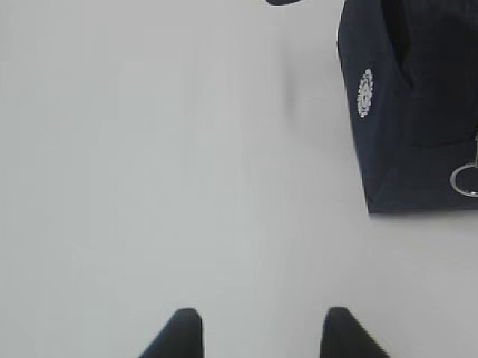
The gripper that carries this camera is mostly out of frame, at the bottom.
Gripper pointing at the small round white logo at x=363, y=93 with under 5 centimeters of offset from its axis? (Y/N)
N

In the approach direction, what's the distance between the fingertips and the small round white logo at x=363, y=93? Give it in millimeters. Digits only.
265

